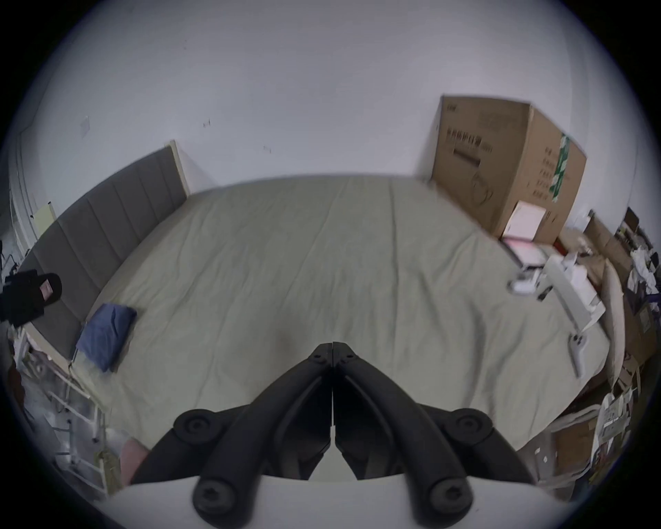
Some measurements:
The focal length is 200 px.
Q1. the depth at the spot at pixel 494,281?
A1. The spot at pixel 494,281 sits 39.0 cm from the camera.

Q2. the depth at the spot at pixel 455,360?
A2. The spot at pixel 455,360 sits 27.0 cm from the camera.

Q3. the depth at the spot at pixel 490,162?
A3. The spot at pixel 490,162 sits 48.7 cm from the camera.

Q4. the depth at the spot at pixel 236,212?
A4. The spot at pixel 236,212 sits 68.3 cm from the camera.

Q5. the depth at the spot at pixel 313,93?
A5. The spot at pixel 313,93 sits 69.1 cm from the camera.

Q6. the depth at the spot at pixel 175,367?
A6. The spot at pixel 175,367 sits 25.9 cm from the camera.

